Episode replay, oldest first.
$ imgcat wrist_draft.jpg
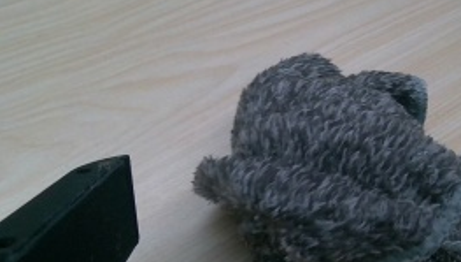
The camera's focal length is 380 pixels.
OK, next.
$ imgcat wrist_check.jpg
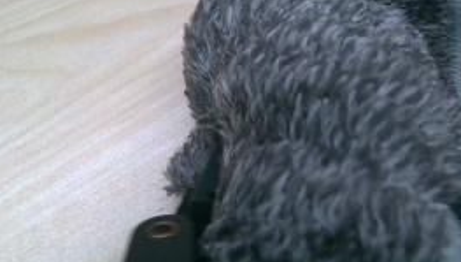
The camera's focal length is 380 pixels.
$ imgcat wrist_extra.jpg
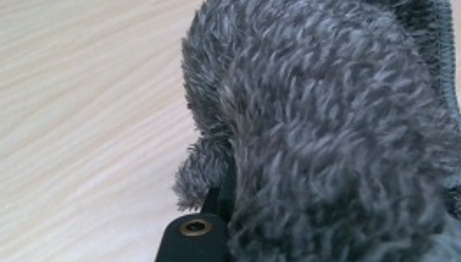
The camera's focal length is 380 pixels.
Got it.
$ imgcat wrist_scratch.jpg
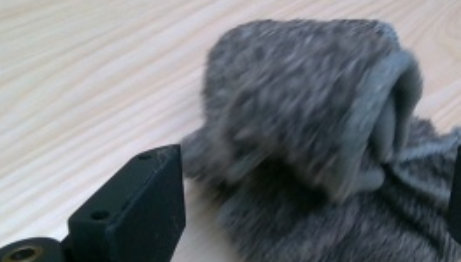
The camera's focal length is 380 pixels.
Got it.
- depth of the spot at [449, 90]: 20 centimetres
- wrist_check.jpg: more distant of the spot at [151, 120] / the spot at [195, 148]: the spot at [151, 120]
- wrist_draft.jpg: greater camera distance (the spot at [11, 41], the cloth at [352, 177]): the spot at [11, 41]
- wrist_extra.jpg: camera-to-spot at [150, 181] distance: 22 centimetres
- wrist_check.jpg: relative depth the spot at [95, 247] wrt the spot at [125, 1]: -5 centimetres
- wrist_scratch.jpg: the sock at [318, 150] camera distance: 11 centimetres
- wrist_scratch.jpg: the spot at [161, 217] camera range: 9 centimetres
